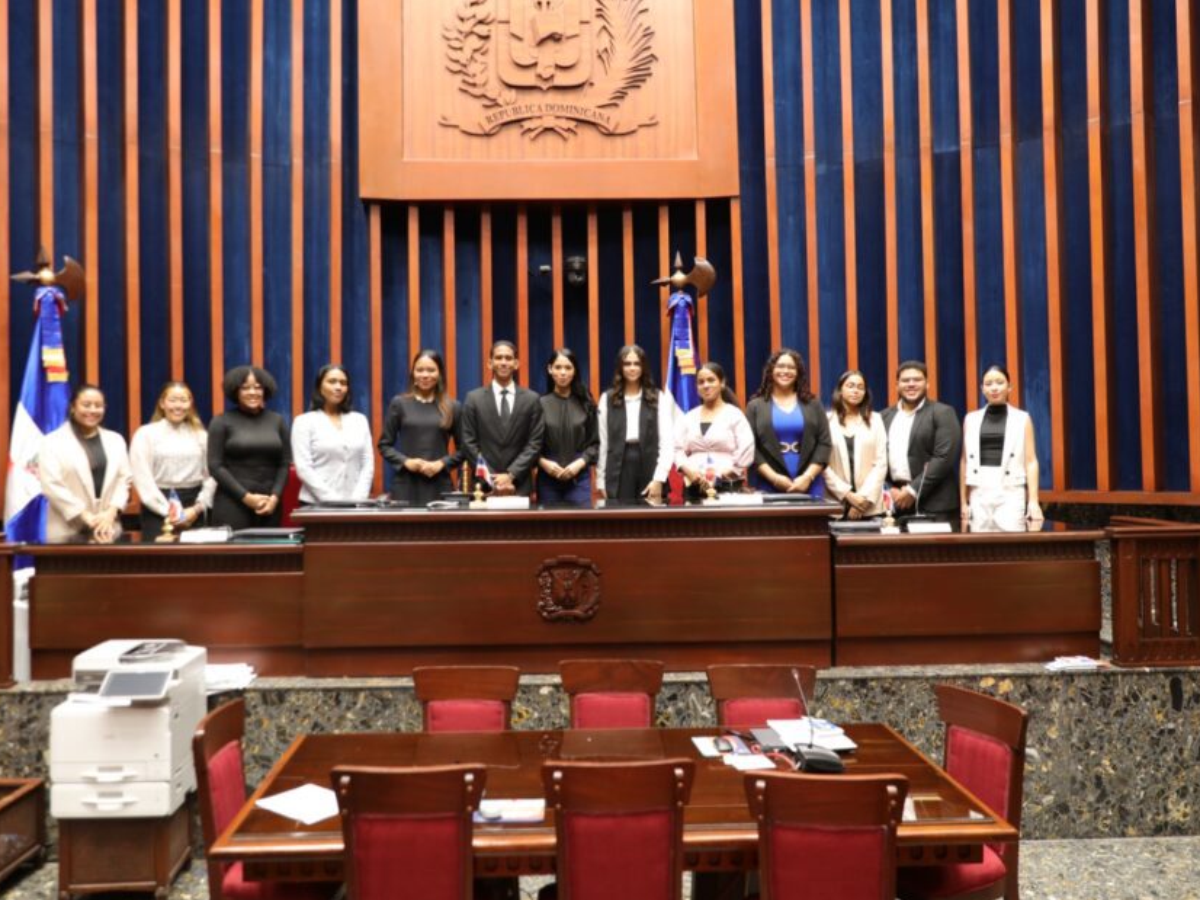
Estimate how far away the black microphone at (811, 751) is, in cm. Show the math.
Edge pixels: (792, 672), (842, 772)
True size across the view ≈ 28.3 cm
Size in the image = √((842 - 792)² + (772 - 672)²) = 112 px
Focal length ≈ 1050 px
Depth = focal length × true size / size in the image = 1050 × 28.3 / 112 = 265.3 cm
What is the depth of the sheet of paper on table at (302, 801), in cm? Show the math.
Edge pixels: (266, 811), (333, 790)
True size across the view ≈ 17.4 cm
Size in the image = √((333 - 266)² + (811 - 790)²) = 70 px
Depth = focal length × true size / size in the image = 1050 × 17.4 / 70 = 261.0 cm
